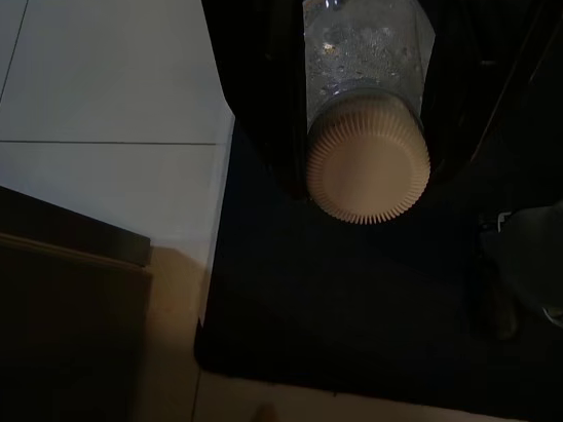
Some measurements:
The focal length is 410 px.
<question>how wide would u say the beige ribbed cap at (367, 161) is
Use centimetres. Reply in plain English.</question>
<answer>The estimated width of the beige ribbed cap at (367, 161) is 2.4 centimetres.</answer>
<question>Compare the depth of the bottle at (369, 43) and the beige ribbed cap at (367, 161); which is closer to the camera? Reply in plain English.</question>
<answer>Between the beige ribbed cap at (367, 161) and the bottle at (369, 43), the nearer to the camera turns out to be the beige ribbed cap.</answer>
